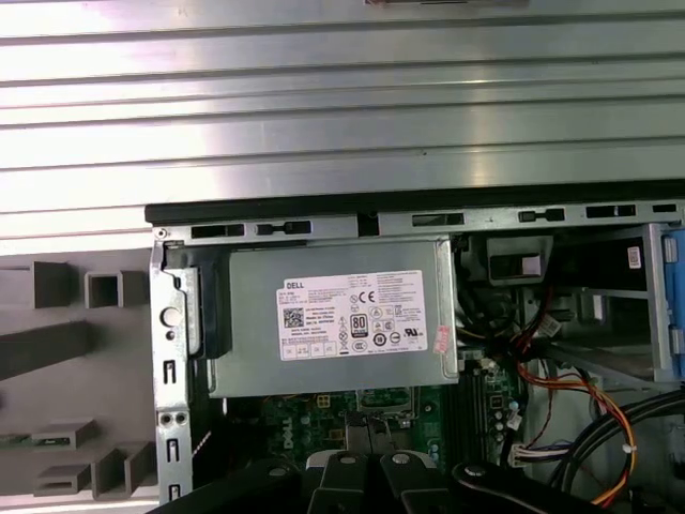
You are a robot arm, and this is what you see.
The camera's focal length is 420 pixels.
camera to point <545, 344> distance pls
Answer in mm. 343
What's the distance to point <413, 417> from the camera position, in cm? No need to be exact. 36
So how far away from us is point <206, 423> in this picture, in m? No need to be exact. 0.23
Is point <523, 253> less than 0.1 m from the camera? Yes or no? No
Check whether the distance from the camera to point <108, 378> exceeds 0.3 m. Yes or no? Yes
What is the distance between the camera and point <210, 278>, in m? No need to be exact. 0.22
